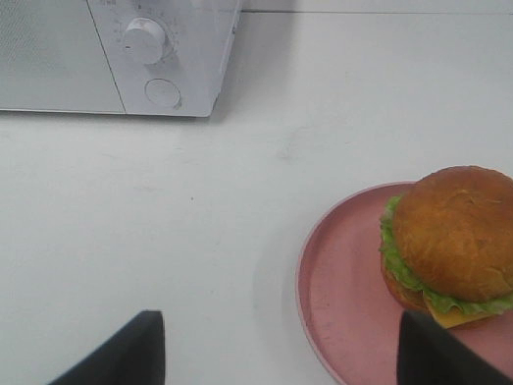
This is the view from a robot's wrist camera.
Please state which is smaller in reality, the round white button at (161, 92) or the burger.
Answer:
The round white button
When the round white button is moved to the pink plate at (348, 309), does it go right or left in the photo?
Answer:
Right
Starting from the round white button, which way in the image do you go to reach the burger: up or down?
Answer:
Down
As the frame is displayed, does the round white button sit down or up from the pink plate at (348, 309)?
Answer:
Up
Relative to the pink plate at (348, 309), which way is the microwave at (80, 56) in the photo: right or left?
Answer:
Left
left or right: which way does the pink plate at (348, 309) go to reach the burger?
Answer:
Right
To be at the burger, must the microwave at (80, 56) go farther from the camera or closer to it?
Answer:
Closer
